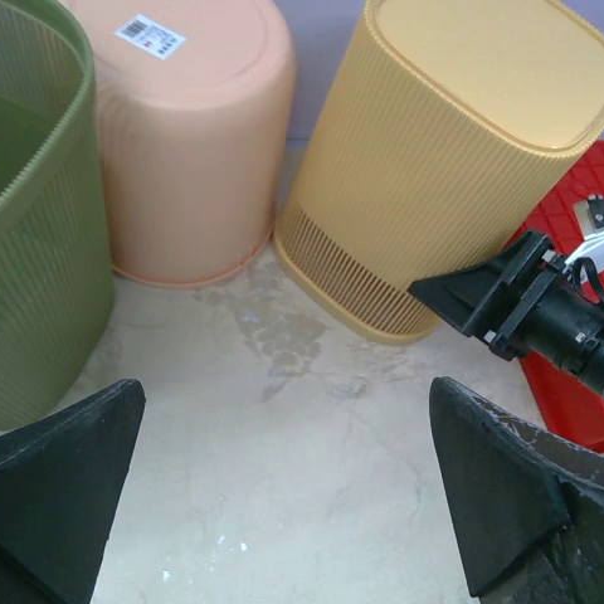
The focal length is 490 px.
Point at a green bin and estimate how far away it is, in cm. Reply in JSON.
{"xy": [8, 279], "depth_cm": 26.5}
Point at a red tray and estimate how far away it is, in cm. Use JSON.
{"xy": [584, 418], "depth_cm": 54.3}
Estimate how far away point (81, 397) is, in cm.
48.0
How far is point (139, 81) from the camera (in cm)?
34.7
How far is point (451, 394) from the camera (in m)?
0.126
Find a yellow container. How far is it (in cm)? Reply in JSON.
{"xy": [463, 106], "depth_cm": 34.2}
